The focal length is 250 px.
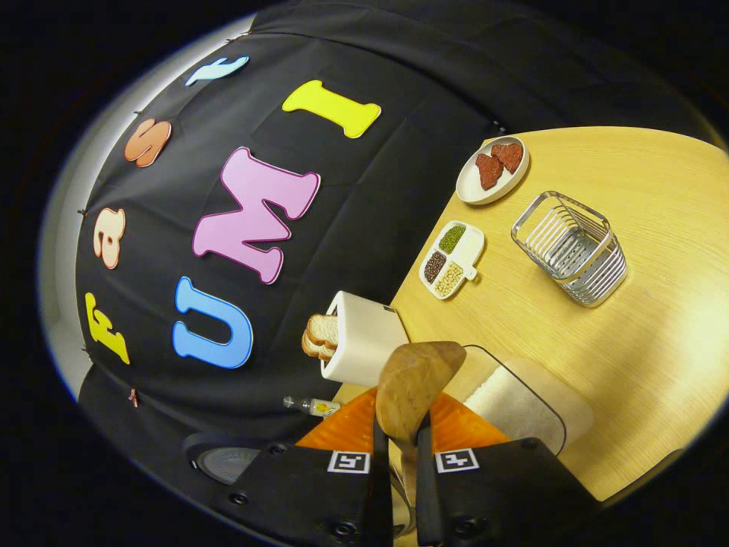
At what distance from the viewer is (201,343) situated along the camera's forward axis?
65.2 cm

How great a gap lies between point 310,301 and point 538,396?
0.627 m

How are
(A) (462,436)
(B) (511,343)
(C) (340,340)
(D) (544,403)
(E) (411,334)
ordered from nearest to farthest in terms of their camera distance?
(A) (462,436)
(D) (544,403)
(B) (511,343)
(C) (340,340)
(E) (411,334)

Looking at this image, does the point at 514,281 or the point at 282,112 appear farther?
the point at 282,112

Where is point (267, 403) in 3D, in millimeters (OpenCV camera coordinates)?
(-369, 519, 709)

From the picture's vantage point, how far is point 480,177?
1.436 feet

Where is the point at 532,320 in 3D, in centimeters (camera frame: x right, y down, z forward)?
(20.3, 6.5, 24.0)

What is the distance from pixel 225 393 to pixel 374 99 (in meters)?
1.213

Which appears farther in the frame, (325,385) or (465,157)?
(325,385)

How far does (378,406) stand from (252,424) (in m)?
0.945

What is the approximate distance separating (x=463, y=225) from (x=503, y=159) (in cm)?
17.9

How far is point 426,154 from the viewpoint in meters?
0.638

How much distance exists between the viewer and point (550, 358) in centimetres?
19.4

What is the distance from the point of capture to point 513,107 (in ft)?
1.675

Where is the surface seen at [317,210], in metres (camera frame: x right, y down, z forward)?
(-0.134, -0.193, 0.641)

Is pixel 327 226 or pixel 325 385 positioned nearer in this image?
pixel 327 226

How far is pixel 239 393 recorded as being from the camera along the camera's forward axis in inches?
27.00

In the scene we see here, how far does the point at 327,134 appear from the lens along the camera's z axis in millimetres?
588

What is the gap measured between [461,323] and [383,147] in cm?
57.9

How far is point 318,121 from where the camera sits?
22.55 inches

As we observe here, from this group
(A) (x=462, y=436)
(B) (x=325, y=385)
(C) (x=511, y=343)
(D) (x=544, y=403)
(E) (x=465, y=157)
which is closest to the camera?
(A) (x=462, y=436)

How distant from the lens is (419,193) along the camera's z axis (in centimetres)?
66.6

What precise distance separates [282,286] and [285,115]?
1.929ft
